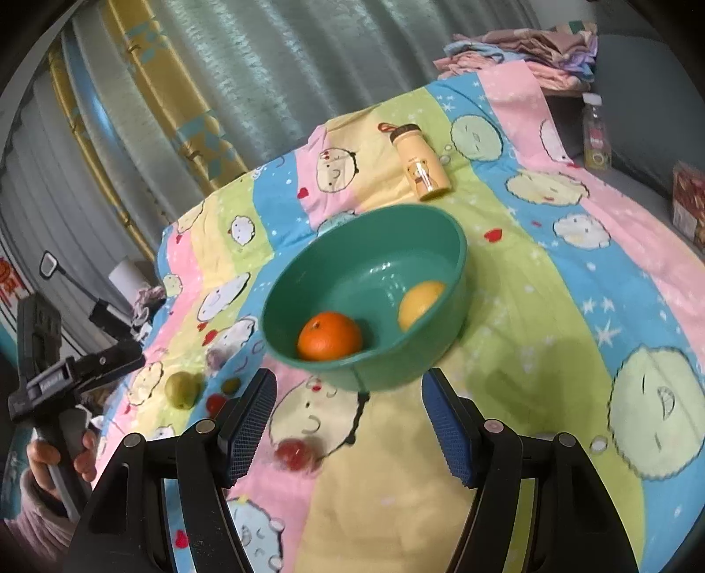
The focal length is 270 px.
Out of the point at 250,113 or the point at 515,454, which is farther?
the point at 250,113

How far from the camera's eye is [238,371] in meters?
0.347

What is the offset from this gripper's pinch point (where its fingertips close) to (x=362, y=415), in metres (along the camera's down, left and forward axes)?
(0.059, -0.009, 0.085)

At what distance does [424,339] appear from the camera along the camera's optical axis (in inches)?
6.83

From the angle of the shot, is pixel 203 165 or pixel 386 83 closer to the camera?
pixel 386 83

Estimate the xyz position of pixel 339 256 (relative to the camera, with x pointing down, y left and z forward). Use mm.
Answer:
(-56, 13, 335)

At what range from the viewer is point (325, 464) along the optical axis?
0.631ft

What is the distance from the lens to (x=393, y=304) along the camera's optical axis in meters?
0.299

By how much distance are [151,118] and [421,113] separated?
3.797 feet

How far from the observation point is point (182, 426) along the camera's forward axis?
1.025 ft

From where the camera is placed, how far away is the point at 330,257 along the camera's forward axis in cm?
33.4

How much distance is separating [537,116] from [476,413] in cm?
59.6

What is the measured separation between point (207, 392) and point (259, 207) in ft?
1.403

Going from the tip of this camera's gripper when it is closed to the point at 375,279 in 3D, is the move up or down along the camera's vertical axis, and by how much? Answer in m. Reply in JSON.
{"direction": "up", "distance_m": 0.063}

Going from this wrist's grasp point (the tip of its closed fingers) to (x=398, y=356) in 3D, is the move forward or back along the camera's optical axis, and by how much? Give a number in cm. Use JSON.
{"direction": "forward", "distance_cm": 4.3}

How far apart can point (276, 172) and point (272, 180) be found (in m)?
0.022

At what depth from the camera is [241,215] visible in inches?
23.87

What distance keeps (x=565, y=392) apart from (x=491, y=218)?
263 millimetres

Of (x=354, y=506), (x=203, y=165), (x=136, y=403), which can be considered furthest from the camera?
(x=203, y=165)

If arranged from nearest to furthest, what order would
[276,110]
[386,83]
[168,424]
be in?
1. [168,424]
2. [386,83]
3. [276,110]

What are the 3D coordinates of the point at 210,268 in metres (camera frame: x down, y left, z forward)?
(-0.093, 0.388, 0.680)

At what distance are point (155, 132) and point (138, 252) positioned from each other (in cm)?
65.7

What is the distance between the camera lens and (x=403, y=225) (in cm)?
29.4

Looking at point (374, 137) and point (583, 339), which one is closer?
point (583, 339)

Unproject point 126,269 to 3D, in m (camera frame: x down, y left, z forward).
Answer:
(-0.163, 1.117, 1.012)

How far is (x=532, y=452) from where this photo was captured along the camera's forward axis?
60 millimetres

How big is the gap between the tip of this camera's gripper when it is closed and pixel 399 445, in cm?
9.3
